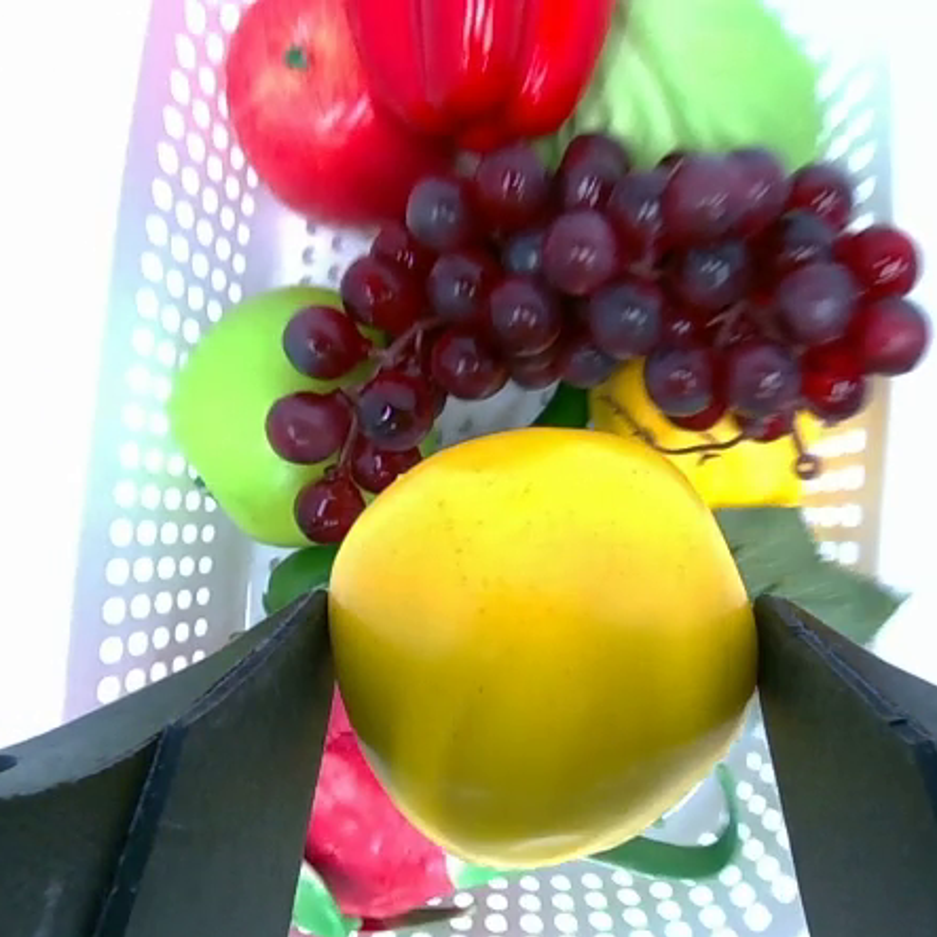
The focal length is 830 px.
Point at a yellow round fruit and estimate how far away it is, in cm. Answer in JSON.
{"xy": [544, 635], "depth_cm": 11.9}
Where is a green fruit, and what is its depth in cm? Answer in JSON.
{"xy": [709, 75], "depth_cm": 24.4}
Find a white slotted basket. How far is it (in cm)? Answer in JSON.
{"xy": [576, 935], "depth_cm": 25.5}
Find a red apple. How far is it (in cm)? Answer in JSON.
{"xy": [333, 157], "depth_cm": 25.9}
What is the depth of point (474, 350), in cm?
22.2
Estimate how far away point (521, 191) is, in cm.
21.7
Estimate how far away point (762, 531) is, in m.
0.25
